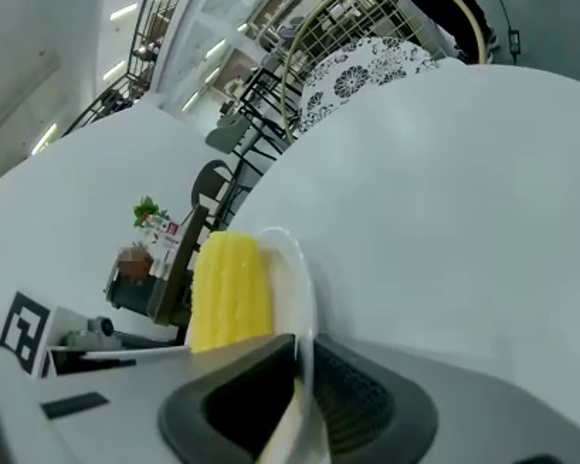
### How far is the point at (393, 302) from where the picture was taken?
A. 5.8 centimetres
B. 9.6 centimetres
B.

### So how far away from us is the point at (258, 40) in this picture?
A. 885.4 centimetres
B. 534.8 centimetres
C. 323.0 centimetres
C.

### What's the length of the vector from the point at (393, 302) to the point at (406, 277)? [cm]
1.4 centimetres

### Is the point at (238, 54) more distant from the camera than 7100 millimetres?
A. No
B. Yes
A.

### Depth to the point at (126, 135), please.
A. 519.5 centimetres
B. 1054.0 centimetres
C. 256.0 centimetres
C.

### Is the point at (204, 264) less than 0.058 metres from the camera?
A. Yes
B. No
B.

